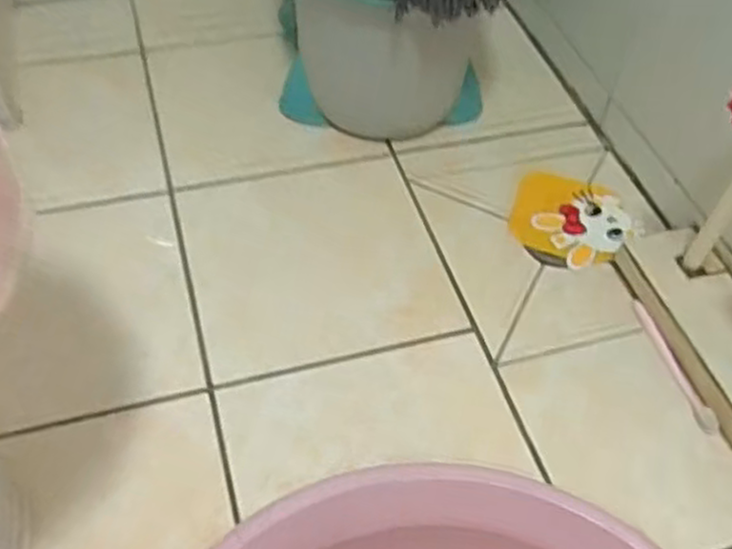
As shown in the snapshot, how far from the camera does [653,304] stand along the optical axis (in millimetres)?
909

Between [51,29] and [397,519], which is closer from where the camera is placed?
[397,519]

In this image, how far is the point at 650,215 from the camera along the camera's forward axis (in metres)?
1.009

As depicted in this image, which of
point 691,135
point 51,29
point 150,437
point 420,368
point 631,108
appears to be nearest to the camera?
point 150,437

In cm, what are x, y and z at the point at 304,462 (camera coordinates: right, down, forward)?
(-6.3, 19.3, 78.0)

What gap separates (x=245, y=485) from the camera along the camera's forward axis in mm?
754

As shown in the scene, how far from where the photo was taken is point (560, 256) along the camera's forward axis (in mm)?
975

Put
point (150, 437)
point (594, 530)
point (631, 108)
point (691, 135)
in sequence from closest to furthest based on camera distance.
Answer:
point (594, 530) < point (150, 437) < point (691, 135) < point (631, 108)

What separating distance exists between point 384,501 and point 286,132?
0.662 meters

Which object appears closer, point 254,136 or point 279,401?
point 279,401

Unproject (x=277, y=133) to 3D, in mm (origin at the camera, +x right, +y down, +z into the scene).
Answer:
(-127, -203, 1102)

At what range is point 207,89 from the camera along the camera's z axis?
114.8cm

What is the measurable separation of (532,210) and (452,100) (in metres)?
0.200

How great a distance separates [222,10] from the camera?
54.33 inches

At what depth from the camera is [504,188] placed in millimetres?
1059

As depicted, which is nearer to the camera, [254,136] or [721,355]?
[721,355]

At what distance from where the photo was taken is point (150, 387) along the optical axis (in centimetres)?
83.3

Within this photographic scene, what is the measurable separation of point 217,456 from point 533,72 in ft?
2.564

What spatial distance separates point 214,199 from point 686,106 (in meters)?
0.604

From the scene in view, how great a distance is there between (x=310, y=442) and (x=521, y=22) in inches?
31.37

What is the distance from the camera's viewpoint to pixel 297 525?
55.2 centimetres

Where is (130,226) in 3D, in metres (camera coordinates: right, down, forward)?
(-0.297, -0.061, 0.960)

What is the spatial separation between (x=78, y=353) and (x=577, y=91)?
803 millimetres
